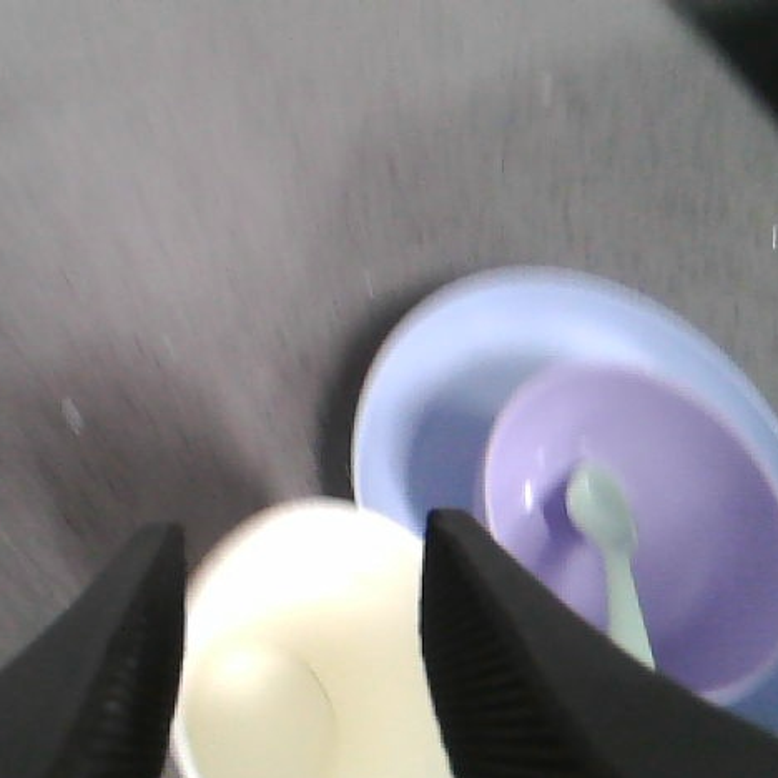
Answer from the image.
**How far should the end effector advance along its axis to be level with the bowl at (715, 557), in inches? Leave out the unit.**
7.5

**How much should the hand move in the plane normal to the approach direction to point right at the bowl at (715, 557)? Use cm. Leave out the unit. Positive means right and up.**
[+17.6, -13.3]

